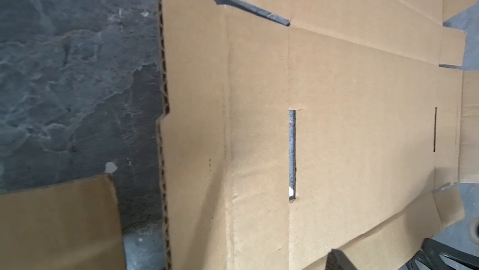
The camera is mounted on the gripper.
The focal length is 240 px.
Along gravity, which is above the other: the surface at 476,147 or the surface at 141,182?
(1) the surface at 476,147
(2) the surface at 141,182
1
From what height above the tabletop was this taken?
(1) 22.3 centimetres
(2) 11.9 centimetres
2
